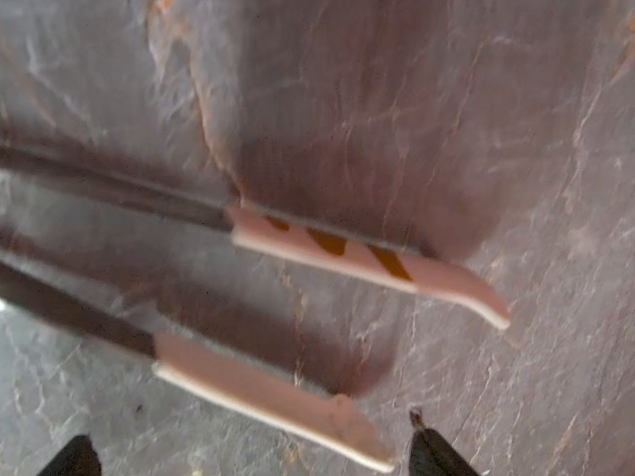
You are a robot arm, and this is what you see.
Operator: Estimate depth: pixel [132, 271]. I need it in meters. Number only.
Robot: 0.102
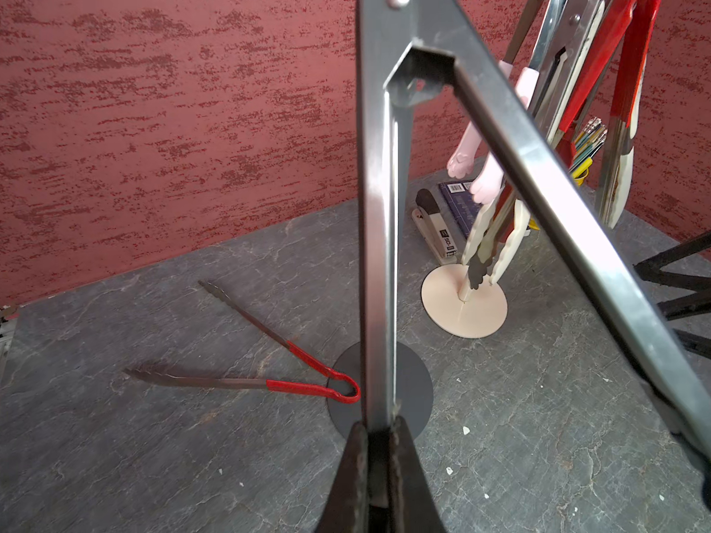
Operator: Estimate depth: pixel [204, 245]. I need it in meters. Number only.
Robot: 0.613
